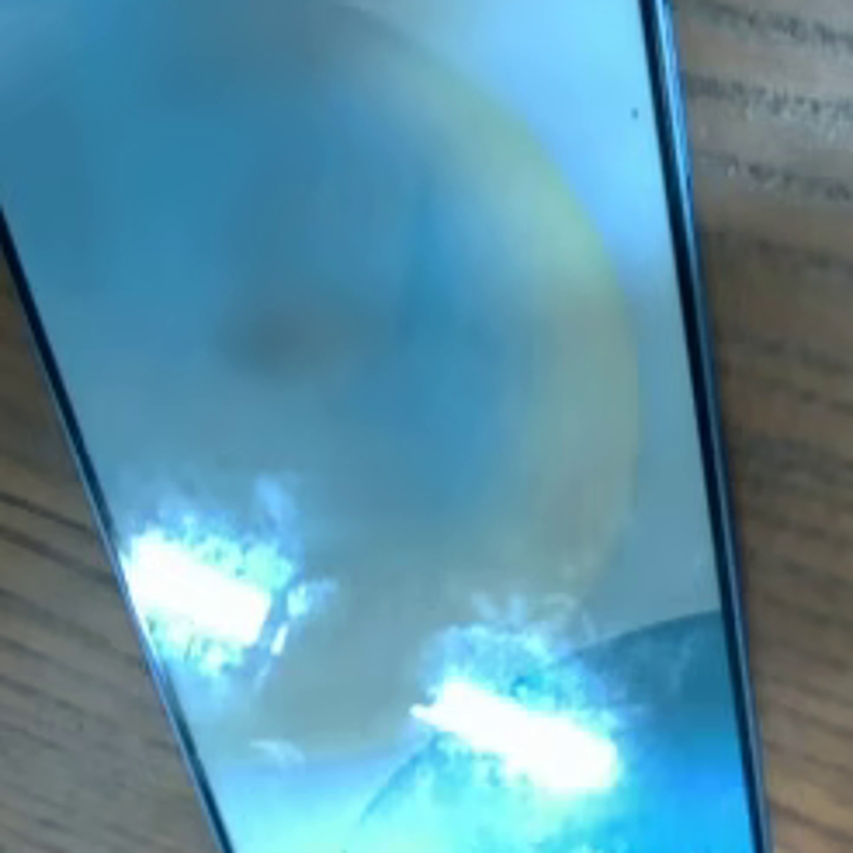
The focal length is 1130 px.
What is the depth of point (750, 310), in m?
0.134
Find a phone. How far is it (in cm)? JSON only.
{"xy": [293, 1], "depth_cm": 11.3}
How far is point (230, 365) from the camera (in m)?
0.128
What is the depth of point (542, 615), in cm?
14.0
